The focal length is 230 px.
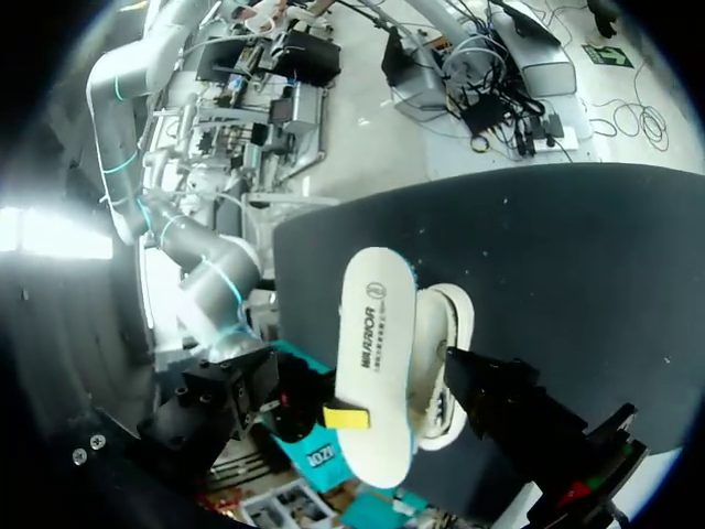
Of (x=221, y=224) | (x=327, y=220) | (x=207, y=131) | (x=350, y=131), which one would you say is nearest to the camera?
(x=327, y=220)

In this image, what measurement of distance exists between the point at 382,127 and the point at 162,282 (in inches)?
188.15

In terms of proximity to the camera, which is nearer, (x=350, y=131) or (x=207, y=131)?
(x=350, y=131)

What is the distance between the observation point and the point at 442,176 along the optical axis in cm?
94.4

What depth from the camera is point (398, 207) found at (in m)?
0.340

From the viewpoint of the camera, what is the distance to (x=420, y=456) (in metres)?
0.344

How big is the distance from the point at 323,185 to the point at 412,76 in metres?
1.189

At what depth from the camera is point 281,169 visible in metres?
2.190

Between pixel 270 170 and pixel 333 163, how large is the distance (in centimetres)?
134.2

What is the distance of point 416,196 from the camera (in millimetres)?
312

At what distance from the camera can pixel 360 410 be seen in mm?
175

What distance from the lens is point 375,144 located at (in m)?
1.303

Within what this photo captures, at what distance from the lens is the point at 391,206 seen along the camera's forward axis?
0.350 meters

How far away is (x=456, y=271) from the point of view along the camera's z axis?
0.918 ft

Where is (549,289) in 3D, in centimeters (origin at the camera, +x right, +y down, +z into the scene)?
(20.7, 2.0, 19.0)

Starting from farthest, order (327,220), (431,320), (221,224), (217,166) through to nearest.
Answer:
(217,166)
(221,224)
(327,220)
(431,320)

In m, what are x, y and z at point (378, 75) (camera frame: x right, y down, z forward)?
(0.137, -1.357, 1.189)

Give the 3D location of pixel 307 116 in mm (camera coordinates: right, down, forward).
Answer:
(-415, -1268, 1571)

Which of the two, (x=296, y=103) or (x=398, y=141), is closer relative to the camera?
(x=398, y=141)

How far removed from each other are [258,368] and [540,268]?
267mm

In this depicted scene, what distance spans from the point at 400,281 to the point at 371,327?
4.4cm

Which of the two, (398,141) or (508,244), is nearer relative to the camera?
(508,244)

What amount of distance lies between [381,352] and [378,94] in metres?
1.631
